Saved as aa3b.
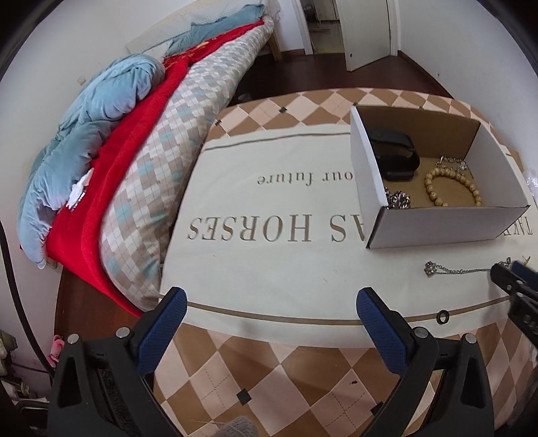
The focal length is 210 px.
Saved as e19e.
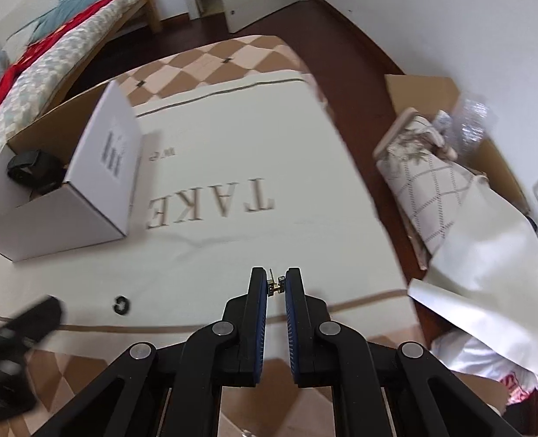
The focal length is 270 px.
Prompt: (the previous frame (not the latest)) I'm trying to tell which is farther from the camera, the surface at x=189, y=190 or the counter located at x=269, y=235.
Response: the surface at x=189, y=190

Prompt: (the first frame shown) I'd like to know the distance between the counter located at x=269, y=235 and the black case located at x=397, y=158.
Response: 6.1 inches

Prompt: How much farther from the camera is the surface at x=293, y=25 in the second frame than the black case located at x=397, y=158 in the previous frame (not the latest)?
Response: 44.0 inches

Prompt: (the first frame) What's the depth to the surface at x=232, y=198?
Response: 9.5 inches

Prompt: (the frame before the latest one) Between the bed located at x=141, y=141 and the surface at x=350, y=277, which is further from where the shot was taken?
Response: the bed located at x=141, y=141

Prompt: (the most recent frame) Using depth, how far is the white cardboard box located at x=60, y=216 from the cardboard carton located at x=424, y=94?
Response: 29.0 inches

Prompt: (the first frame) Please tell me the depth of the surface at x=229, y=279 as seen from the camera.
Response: 7.8 inches

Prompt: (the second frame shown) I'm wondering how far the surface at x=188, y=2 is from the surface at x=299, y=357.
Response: 88.7 inches

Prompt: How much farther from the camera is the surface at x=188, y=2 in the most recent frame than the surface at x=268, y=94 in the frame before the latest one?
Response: 11.1 inches

